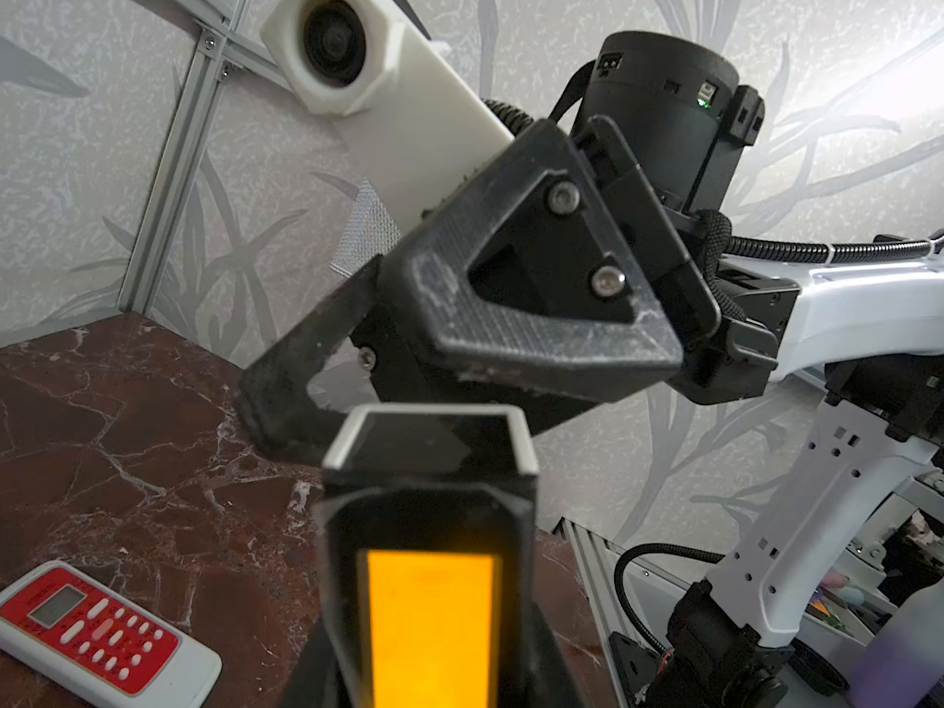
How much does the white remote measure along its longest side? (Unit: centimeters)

About 13.4 centimetres.

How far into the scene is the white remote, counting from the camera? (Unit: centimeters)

About 29.3 centimetres.

